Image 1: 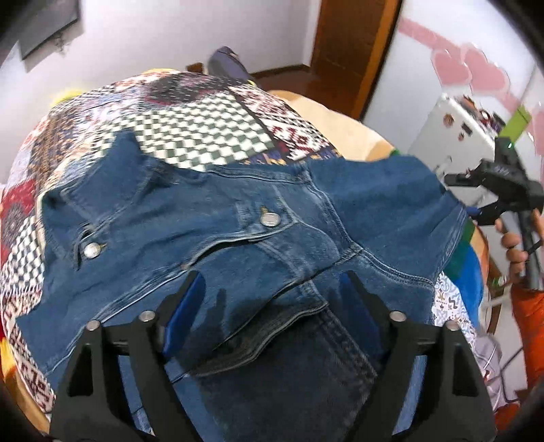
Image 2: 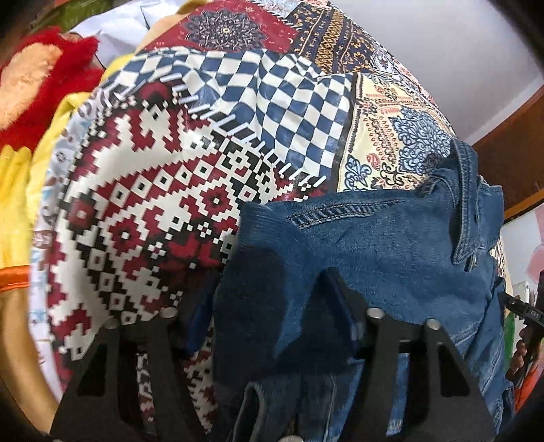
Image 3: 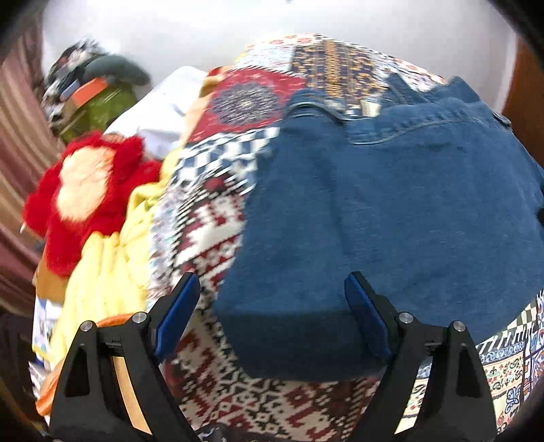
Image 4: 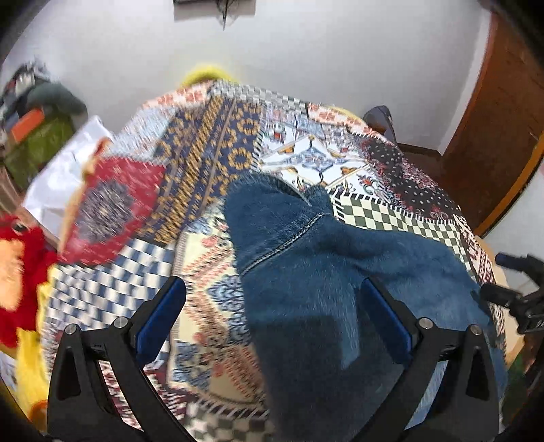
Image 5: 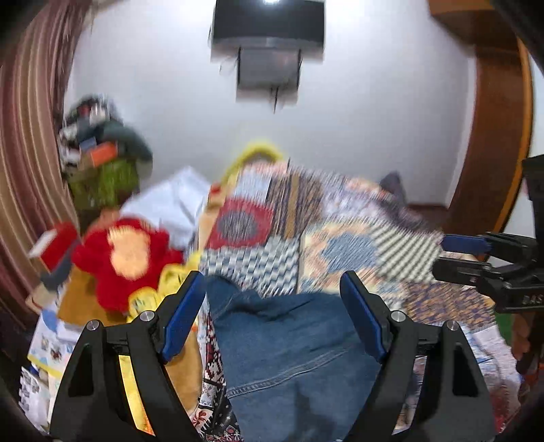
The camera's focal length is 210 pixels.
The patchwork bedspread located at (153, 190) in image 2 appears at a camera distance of 99 millimeters.
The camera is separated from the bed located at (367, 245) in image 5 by 459 millimeters.
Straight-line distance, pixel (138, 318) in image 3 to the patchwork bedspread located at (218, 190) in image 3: 122 millimeters.
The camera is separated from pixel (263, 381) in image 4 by 143 millimeters.
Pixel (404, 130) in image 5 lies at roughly 1396 millimeters from the camera.
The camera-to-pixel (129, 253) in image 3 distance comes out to 168 millimeters.
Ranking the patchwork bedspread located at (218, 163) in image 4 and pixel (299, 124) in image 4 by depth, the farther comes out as pixel (299, 124) in image 4.
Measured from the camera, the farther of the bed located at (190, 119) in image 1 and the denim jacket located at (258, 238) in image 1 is the bed.
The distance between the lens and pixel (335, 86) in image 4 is 1080 millimeters.
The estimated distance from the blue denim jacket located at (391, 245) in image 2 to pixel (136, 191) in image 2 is 158 millimeters.
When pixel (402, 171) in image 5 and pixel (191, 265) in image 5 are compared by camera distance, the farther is pixel (402, 171) in image 5.
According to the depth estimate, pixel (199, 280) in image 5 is 106 millimeters from the camera.
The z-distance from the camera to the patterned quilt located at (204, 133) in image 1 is 295 millimeters.
